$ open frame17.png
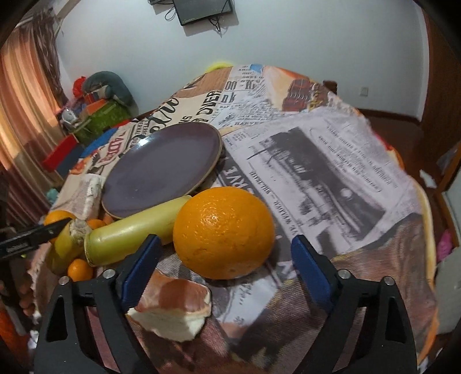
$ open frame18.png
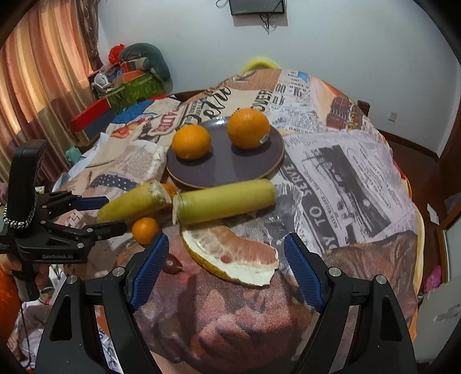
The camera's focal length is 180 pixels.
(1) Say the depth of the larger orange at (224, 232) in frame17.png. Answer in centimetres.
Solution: 9.3
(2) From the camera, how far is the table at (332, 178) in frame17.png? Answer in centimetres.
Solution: 17.9
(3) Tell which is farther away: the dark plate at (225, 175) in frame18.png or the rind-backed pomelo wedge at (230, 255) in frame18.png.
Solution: dark plate
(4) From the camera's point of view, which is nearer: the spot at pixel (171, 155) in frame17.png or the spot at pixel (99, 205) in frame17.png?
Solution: spot at pixel (99, 205) in frame17.png
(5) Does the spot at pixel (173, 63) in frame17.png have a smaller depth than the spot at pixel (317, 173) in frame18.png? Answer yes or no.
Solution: No
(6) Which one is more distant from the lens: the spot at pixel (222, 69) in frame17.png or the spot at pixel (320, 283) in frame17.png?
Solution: spot at pixel (222, 69) in frame17.png
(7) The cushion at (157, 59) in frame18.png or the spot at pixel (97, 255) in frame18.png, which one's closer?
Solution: spot at pixel (97, 255) in frame18.png
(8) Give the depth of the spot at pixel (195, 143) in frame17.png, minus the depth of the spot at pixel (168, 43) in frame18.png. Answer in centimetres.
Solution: -91.3
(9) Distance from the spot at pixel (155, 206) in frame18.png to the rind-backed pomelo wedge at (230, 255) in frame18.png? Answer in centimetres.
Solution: 9.5
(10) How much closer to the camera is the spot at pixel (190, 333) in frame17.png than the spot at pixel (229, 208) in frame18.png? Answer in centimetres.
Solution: 9.6
